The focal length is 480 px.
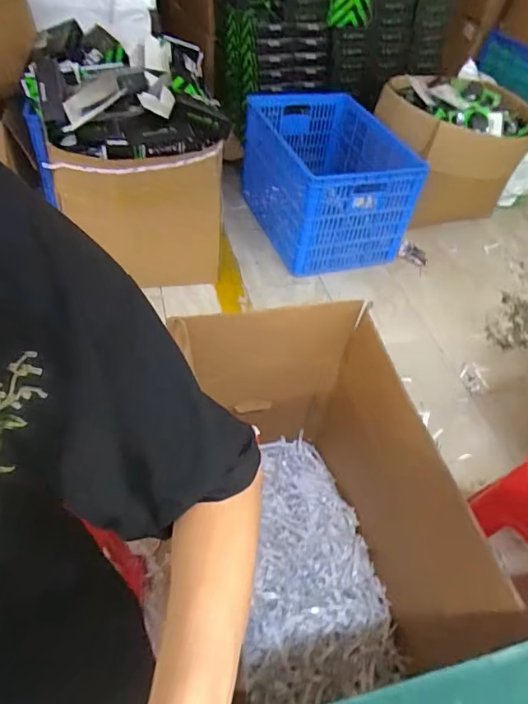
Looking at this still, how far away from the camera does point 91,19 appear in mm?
1709

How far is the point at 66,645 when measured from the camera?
50.1cm

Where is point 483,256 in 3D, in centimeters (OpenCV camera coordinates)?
(89.7, -39.2, 197.2)

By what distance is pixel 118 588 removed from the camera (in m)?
0.531

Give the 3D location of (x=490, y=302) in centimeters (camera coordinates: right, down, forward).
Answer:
(85.1, -18.7, 181.1)

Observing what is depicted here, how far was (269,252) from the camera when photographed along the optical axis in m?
2.000

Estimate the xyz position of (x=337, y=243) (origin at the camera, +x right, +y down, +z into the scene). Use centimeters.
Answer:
(26.6, -39.4, 174.4)

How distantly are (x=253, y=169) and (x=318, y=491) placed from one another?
1325 mm

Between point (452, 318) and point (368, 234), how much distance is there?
1.394 feet

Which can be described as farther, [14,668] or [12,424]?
[14,668]

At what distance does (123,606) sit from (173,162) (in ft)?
3.557

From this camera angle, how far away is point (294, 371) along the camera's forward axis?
92.6 cm

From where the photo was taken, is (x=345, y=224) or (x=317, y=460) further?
(x=345, y=224)

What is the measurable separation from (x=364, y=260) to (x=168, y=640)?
5.564ft

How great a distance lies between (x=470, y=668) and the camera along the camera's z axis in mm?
339

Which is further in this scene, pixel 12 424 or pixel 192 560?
pixel 192 560

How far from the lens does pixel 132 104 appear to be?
4.266ft

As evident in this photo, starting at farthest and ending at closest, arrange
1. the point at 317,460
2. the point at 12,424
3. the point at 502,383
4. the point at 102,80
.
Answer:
1. the point at 502,383
2. the point at 102,80
3. the point at 317,460
4. the point at 12,424

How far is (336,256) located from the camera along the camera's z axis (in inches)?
70.45

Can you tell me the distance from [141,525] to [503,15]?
281.7 cm

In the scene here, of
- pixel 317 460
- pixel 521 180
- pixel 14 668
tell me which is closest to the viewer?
pixel 14 668

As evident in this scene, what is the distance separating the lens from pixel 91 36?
5.280 ft

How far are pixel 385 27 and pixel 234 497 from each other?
208.9 centimetres
